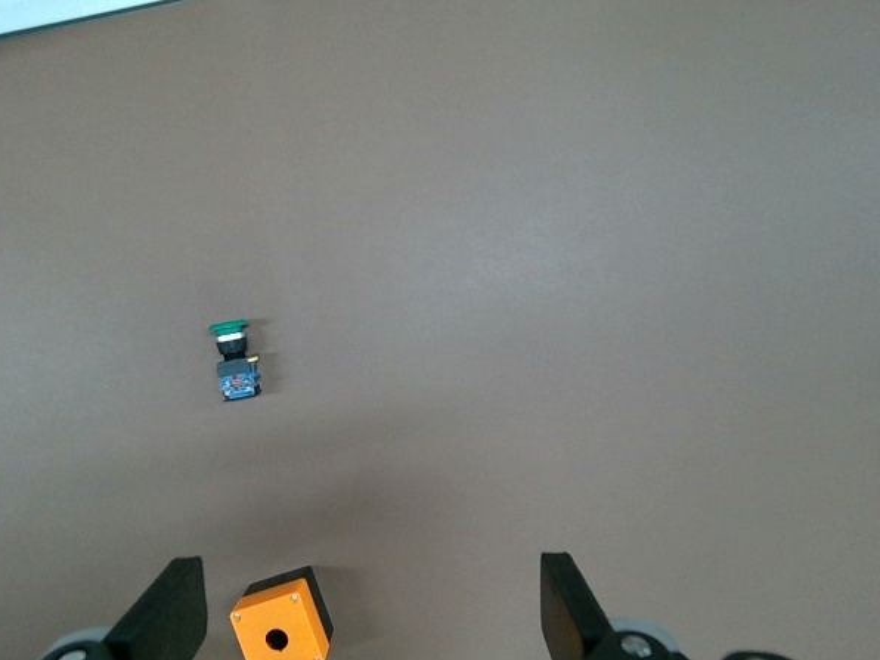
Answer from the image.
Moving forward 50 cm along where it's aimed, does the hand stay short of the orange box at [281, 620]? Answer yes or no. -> No
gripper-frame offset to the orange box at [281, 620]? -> It's 11.0 cm to the left, 23.4 cm down and 35.4 cm forward in the gripper's frame.
